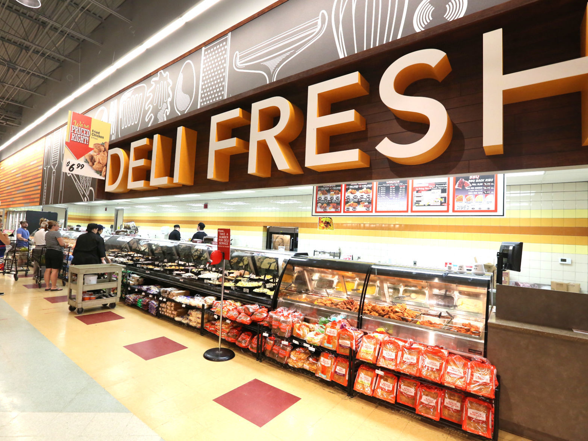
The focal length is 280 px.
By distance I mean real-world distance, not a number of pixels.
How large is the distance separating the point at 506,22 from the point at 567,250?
11.7ft

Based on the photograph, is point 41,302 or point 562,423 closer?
point 562,423

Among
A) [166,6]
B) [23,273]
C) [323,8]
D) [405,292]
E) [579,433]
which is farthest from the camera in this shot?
[23,273]

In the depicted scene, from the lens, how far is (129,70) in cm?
863

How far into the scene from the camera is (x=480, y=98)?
9.36 ft

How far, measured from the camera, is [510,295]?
2.77 meters

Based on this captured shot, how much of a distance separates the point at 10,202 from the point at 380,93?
70.6ft

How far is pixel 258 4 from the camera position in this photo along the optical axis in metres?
5.69

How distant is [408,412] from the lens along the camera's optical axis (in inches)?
110

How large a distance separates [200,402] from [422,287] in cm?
265

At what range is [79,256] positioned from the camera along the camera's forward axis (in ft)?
18.8

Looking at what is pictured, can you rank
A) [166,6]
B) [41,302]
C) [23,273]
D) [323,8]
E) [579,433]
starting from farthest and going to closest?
[23,273] → [166,6] → [41,302] → [323,8] → [579,433]

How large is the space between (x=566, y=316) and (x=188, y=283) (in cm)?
486

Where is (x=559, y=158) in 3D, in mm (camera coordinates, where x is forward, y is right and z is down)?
(2484, 2237, -527)

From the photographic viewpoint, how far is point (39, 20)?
970 centimetres

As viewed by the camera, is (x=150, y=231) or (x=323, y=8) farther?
(x=150, y=231)

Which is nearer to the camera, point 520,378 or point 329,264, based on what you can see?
point 520,378

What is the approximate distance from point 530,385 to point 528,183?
3429 mm

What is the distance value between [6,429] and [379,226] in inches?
231

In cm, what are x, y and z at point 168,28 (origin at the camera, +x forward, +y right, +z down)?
(699, -316, -480)

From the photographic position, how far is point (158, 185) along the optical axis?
5675mm

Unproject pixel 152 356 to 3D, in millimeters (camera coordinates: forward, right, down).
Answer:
(3667, -1872, 1800)

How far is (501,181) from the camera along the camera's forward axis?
14.6 ft
